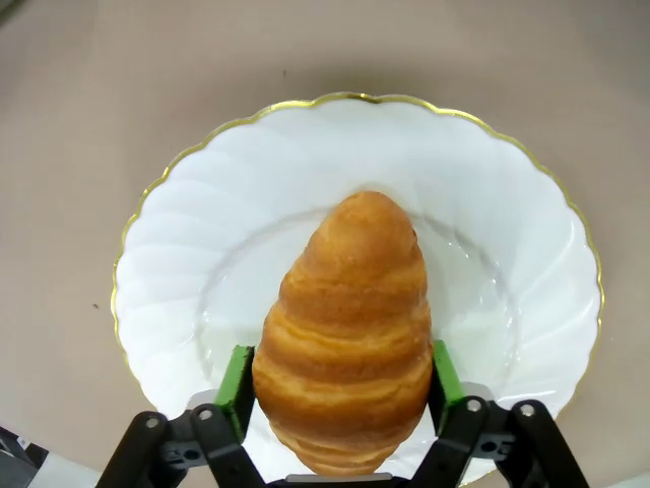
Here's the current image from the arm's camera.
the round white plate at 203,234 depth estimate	133 millimeters
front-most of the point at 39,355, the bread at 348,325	The bread at 348,325
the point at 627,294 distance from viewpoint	135 millimeters
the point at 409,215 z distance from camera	125 millimeters
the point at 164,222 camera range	130 millimeters
